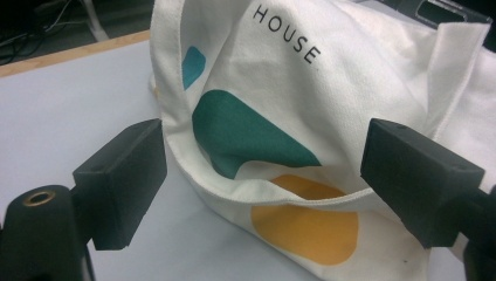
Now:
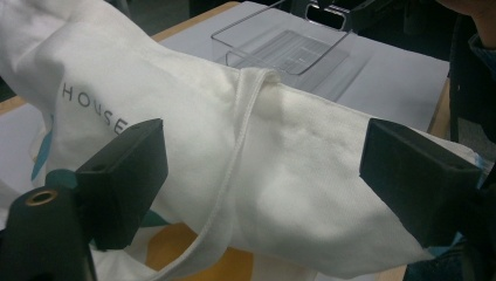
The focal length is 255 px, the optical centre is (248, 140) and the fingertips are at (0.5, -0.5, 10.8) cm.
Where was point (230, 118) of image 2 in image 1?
[412, 74]
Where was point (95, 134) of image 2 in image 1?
[272, 60]
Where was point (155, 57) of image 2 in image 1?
[338, 2]
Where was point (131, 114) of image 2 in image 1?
[323, 45]
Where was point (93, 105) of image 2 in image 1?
[282, 31]
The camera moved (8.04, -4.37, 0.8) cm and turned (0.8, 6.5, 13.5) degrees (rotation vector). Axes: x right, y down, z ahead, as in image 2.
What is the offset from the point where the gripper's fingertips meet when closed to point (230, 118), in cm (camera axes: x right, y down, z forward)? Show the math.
Match in image 1: (412, 74)
Lens distortion: small
Without the rotation = (412, 74) rotated by (-0.8, -6.5, -13.5) degrees = (356, 51)
Parallax in x = 356 - 230 = 126 px
Pixels from centre = 356 - 248 = 108 px
Depth = (focal length * move right - pixels from centre * move ahead) / parallax = (255 * 8.04 - 108 * 0.8) / 126 = (2050.2 - 86.4) / 126 = 1963.8 / 126 = 15.6 cm
Right of the camera = (x - centre x) * depth / focal length = (230 - 248) * 15.6 / 255 = -1.1 cm
Down from the camera = (y - centre y) * depth / focal length = (118 - 140) * 15.6 / 255 = -1.3 cm
Offset = (right, down, depth) - fingertips = (-1.1, -1.3, 15.6) - (0.5, -0.5, 10.8) = (-1.6, -0.8, 4.8) cm
Between the fingers? no
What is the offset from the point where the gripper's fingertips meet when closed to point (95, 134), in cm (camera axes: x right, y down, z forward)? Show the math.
Match in image 1: (272, 60)
Lens distortion: small
Without the rotation = (272, 60) rotated by (-0.8, -6.5, -13.5) degrees = (224, 64)
Parallax in x = 224 - 95 = 129 px
Pixels from centre = 224 - 248 = -24 px
Depth = (focal length * move right - pixels from centre * move ahead) / parallax = (255 * 8.04 - (-24) * 0.8) / 129 = (2050.2 - (-19.2)) / 129 = 2069.4 / 129 = 16.0 cm
Right of the camera = (x - centre x) * depth / focal length = (95 - 248) * 16.0 / 255 = -9.6 cm
Down from the camera = (y - centre y) * depth / focal length = (134 - 140) * 16.0 / 255 = -0.4 cm
Offset = (right, down, depth) - fingertips = (-9.6, -0.4, 16.0) - (0.5, -0.5, 10.8) = (-10.1, 0.1, 5.2) cm
Between the fingers? no
